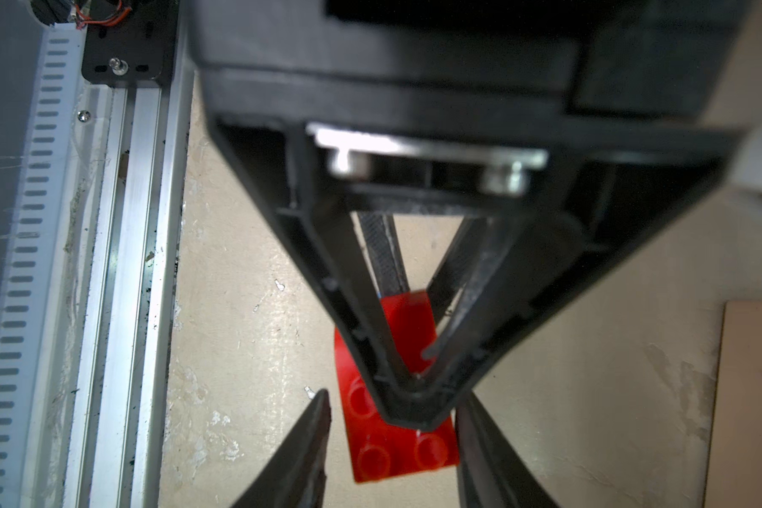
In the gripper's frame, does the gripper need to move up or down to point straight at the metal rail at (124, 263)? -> down
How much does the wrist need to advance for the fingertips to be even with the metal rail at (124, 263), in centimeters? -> 13.7
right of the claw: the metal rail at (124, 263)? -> no
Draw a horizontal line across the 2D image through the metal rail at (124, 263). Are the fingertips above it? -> no
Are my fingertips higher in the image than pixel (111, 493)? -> yes
